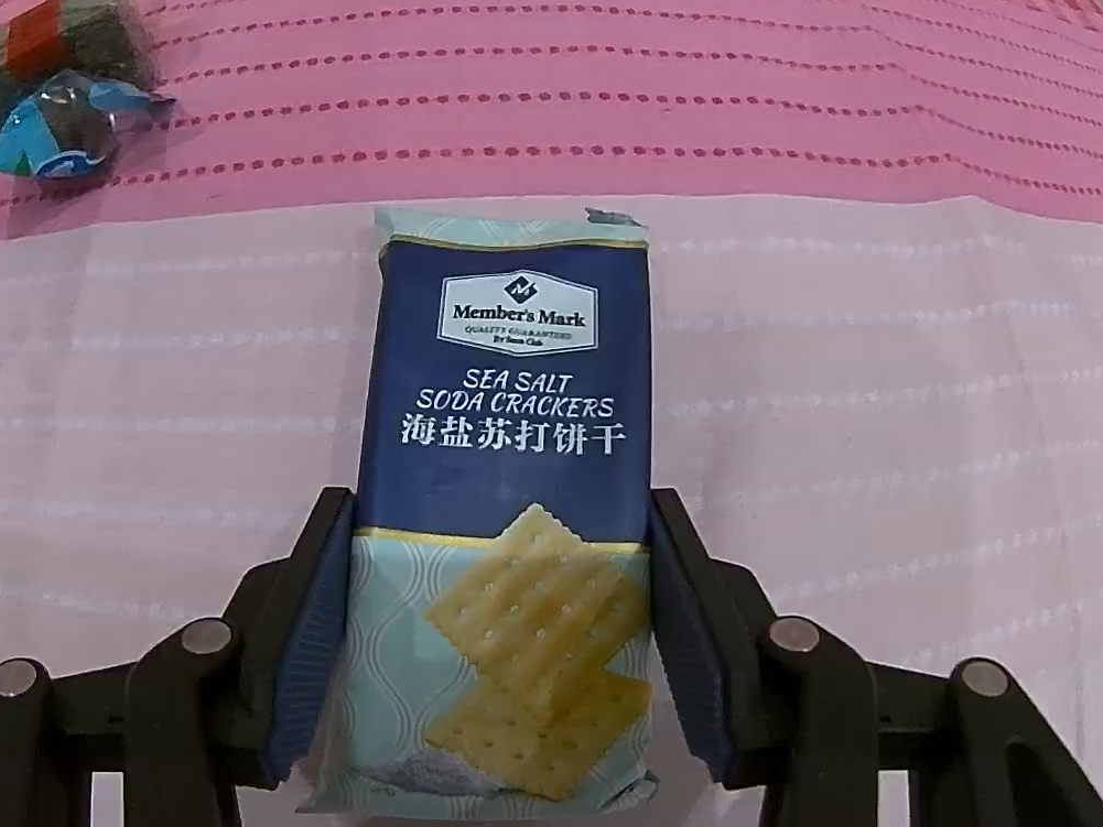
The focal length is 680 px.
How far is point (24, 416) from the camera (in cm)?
13.2
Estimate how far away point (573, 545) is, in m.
0.104
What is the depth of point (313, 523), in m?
0.101
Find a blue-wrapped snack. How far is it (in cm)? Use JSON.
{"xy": [491, 691], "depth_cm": 9.4}
